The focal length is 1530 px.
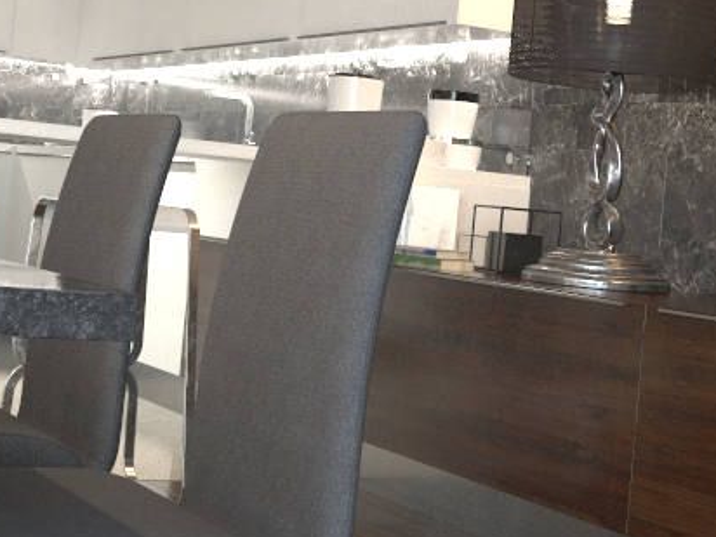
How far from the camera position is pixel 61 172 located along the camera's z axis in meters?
7.08

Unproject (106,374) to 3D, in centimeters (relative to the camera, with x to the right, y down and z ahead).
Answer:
(-37, 16, 229)

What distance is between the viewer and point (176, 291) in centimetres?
585

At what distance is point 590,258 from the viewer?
4148mm

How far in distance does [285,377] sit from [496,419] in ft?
7.48

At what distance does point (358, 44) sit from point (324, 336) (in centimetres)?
420

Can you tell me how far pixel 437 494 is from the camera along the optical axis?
4304mm

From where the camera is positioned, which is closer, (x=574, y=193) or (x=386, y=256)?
(x=386, y=256)

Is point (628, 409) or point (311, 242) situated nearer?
point (311, 242)

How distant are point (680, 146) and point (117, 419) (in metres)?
2.62

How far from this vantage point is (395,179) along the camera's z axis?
170cm

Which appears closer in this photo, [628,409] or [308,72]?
[628,409]

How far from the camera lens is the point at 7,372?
6587 millimetres

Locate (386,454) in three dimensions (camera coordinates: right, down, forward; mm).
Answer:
(84, 545, 4545)

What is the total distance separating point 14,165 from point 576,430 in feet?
15.3

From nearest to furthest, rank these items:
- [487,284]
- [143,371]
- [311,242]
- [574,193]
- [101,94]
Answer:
[311,242] → [487,284] → [574,193] → [143,371] → [101,94]

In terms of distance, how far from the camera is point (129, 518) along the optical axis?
168 cm

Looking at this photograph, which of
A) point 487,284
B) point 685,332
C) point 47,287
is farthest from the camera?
point 487,284

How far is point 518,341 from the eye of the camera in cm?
395

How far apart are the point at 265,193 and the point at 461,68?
142 inches

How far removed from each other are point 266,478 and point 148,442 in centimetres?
341

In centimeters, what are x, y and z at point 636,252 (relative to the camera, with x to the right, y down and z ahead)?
(84, -5, 463)

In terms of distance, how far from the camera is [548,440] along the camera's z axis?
12.5 feet
